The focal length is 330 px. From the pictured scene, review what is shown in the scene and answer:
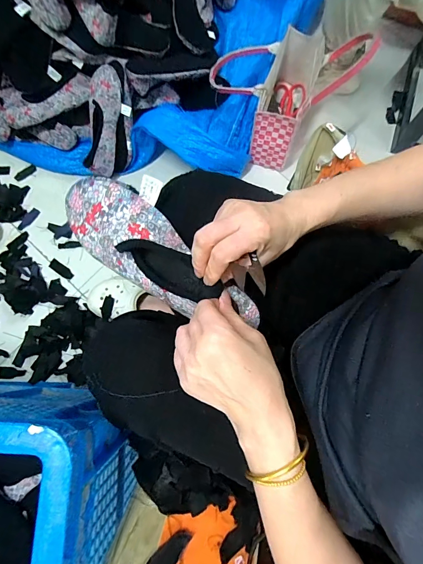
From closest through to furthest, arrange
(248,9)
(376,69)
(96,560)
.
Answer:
1. (96,560)
2. (376,69)
3. (248,9)

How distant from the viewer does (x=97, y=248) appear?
0.370 m

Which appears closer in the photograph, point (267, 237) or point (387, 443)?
point (387, 443)

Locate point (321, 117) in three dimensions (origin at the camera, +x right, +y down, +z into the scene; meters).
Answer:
(0.321, -0.482, 0.972)

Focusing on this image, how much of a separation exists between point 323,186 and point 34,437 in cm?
36.3

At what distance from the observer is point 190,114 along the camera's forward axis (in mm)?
949

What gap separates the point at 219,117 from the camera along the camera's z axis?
947 millimetres

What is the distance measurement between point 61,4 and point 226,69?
479mm

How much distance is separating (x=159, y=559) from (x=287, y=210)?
0.399 metres

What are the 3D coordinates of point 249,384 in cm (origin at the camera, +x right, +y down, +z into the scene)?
(2.9, 7.9, 25.7)

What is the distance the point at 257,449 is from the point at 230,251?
16.2 centimetres

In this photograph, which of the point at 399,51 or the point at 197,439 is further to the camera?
the point at 399,51

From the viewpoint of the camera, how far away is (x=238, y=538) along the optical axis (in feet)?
1.358

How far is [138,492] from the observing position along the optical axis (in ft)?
1.296

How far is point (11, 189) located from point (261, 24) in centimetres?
97.0

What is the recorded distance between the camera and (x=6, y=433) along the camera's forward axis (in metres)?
0.274

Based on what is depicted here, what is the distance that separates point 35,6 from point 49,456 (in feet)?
3.143

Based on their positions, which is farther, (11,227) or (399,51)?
(399,51)

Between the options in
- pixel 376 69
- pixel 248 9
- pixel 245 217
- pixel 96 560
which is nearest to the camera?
pixel 245 217

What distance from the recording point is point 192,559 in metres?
0.375

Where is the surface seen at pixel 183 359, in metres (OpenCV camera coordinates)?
(-0.024, 0.065, 0.278)

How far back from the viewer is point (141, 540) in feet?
1.206

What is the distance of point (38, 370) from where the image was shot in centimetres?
80.9
